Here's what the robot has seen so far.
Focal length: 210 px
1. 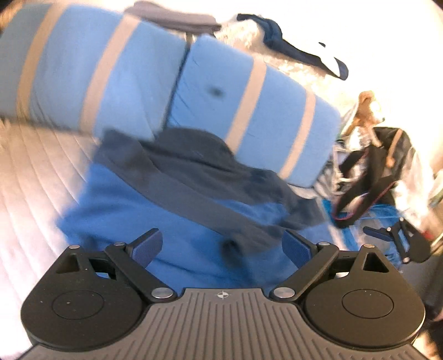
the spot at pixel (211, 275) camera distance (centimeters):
30
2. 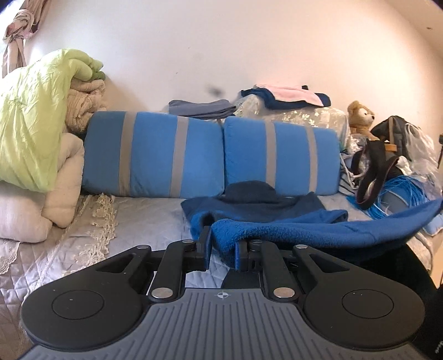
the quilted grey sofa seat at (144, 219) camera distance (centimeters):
59
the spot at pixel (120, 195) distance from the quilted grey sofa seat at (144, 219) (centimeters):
18
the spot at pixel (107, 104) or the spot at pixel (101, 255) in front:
spot at pixel (101, 255)
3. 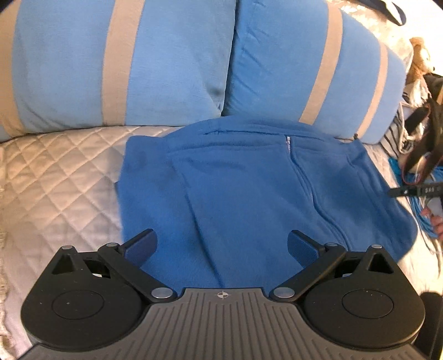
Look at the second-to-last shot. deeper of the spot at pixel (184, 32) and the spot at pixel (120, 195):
spot at pixel (184, 32)
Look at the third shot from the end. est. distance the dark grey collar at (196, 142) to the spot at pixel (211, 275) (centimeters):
31
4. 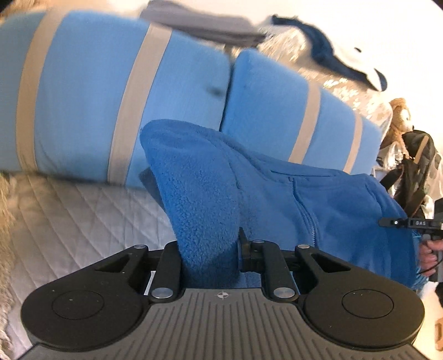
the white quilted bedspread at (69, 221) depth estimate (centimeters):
28
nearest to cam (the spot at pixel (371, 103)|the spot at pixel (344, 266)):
spot at pixel (344, 266)
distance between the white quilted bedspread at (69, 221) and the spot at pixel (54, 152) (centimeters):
13
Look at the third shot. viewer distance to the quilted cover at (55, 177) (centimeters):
23
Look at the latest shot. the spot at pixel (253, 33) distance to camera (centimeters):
39
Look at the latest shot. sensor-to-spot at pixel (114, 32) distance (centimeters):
23
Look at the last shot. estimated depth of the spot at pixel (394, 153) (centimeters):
58
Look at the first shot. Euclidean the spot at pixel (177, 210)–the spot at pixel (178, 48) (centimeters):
39
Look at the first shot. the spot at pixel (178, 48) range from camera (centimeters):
42
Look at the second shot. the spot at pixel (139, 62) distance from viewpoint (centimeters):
88
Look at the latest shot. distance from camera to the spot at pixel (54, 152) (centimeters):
27
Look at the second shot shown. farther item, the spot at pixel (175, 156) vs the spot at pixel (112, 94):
spot at pixel (112, 94)
